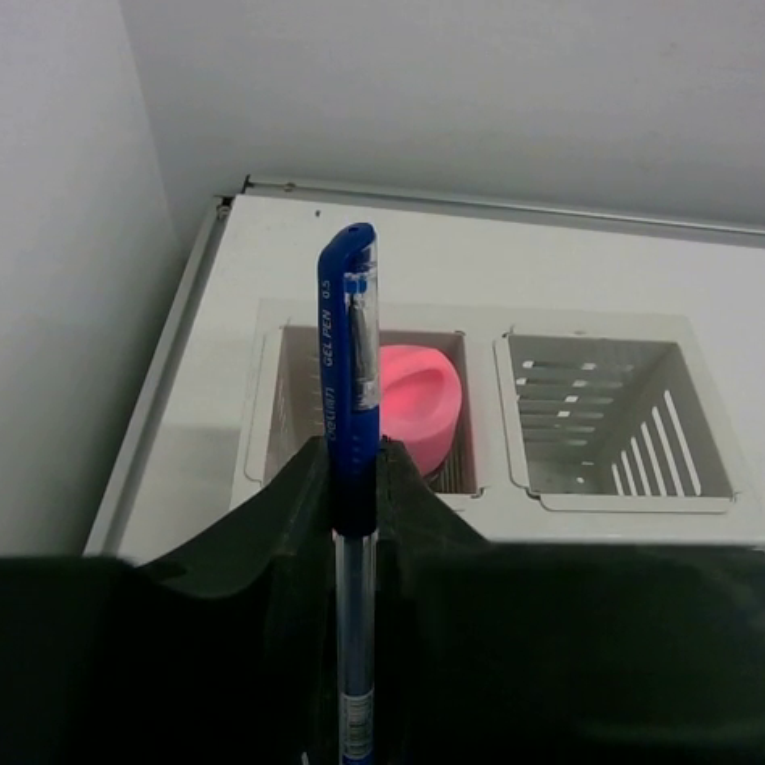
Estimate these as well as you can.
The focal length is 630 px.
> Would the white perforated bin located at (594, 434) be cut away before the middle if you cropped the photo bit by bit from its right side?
Yes
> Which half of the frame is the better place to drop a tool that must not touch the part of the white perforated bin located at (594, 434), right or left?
Left
